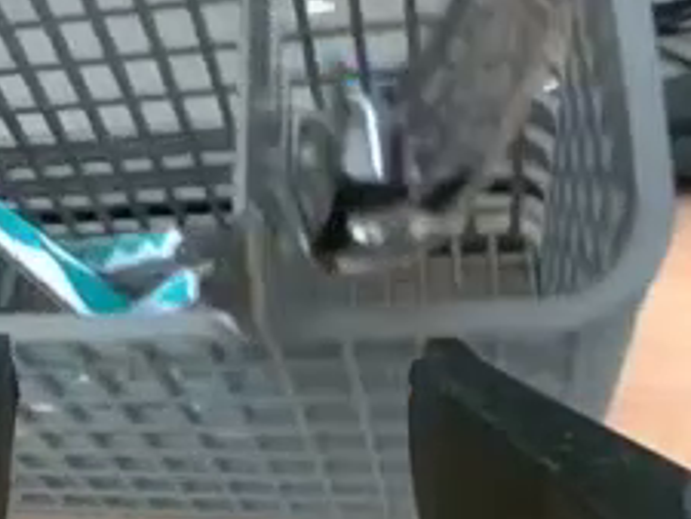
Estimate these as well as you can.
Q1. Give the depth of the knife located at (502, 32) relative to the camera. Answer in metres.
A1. about 0.178 m

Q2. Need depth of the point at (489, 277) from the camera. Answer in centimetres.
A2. about 29.0 cm

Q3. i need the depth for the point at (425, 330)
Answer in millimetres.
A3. about 155 mm

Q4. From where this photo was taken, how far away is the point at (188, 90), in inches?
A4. about 9.3 in

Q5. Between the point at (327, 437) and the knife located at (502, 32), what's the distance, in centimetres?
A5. about 8.2 cm

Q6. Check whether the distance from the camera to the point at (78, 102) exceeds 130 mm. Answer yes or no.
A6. yes

